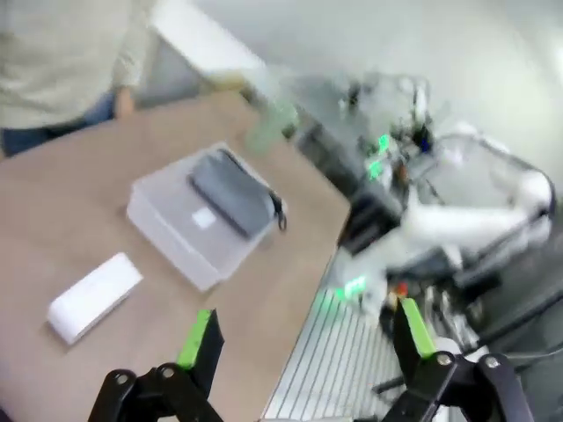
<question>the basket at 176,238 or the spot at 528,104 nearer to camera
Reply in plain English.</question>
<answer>From the camera's viewpoint, the closer of the basket at 176,238 and the spot at 528,104 is the basket at 176,238.</answer>
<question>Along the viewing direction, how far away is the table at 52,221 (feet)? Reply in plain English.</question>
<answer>The estimated depth of the table at 52,221 from the camera is 1.3 ft.</answer>
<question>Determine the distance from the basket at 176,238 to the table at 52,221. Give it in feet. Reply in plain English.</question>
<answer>The distance separating the basket at 176,238 and the table at 52,221 is roughly 0.7 ft.</answer>
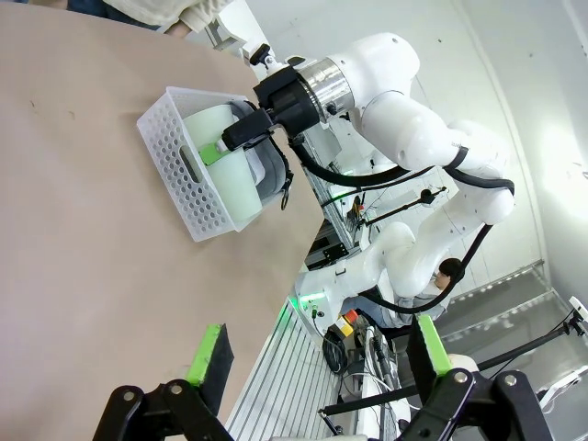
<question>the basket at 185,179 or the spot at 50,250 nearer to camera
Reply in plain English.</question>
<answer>From the camera's viewpoint, the closer of the basket at 185,179 and the spot at 50,250 is the spot at 50,250.</answer>
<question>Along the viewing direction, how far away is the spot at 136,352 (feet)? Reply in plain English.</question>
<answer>The estimated depth of the spot at 136,352 from the camera is 1.0 ft.</answer>
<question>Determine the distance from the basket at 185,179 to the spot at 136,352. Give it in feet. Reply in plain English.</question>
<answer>The distance separating the basket at 185,179 and the spot at 136,352 is roughly 0.7 ft.</answer>
